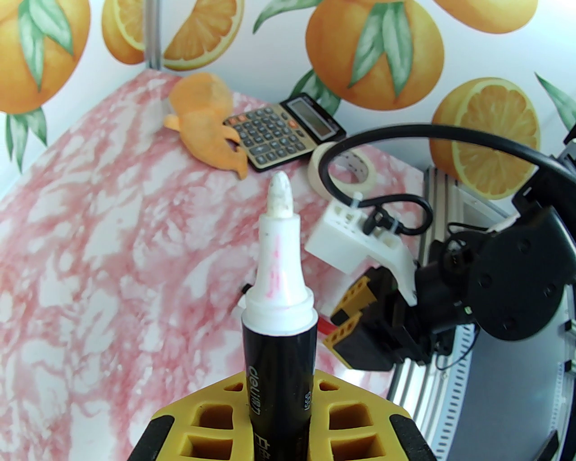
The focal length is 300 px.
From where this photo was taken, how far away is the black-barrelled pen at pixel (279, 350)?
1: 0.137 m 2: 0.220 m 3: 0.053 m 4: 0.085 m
3
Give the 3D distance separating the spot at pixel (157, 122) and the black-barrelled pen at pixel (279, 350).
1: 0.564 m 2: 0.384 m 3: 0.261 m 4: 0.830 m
1
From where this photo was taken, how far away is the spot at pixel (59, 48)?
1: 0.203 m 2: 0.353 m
2
